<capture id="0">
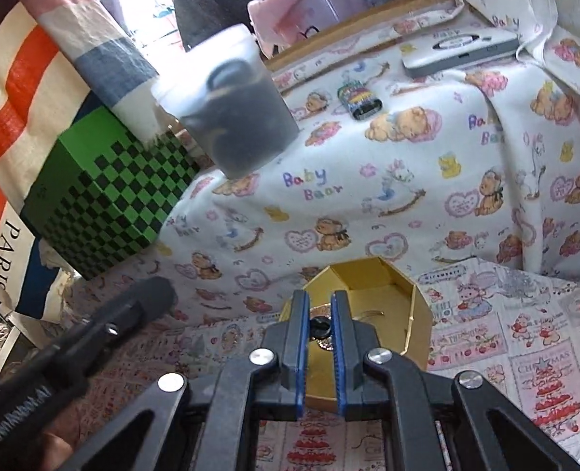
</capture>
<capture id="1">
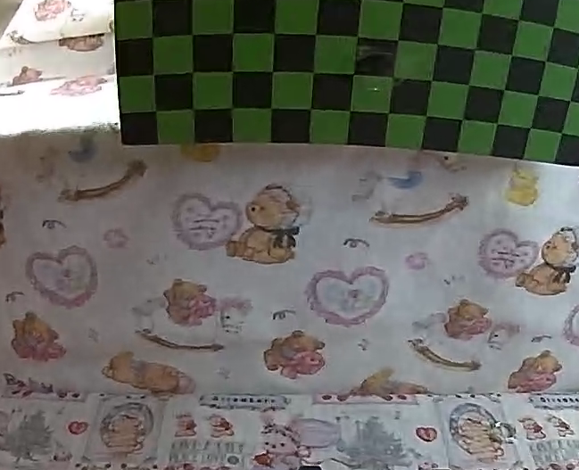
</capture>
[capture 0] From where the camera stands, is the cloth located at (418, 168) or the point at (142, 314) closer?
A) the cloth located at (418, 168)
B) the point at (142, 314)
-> B
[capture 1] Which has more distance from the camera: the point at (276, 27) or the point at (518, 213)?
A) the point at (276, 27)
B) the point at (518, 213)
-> B
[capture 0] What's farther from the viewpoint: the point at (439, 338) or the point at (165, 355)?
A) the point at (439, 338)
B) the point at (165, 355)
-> B
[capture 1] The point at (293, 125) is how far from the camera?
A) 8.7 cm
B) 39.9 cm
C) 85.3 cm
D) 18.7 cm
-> D
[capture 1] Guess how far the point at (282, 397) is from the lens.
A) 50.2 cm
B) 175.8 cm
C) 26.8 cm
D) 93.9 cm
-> C
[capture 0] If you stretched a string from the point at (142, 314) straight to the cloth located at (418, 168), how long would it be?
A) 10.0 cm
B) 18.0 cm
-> B
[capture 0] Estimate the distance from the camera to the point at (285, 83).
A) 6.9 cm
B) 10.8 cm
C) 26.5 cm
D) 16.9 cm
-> C
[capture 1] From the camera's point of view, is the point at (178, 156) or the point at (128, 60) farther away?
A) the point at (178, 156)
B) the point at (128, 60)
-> A
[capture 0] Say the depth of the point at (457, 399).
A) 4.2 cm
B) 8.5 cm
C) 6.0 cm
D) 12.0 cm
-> C
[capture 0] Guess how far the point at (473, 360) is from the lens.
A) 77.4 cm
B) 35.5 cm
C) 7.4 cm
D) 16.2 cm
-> D
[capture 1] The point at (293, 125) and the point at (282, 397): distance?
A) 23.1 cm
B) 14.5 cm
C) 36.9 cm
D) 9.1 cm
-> B
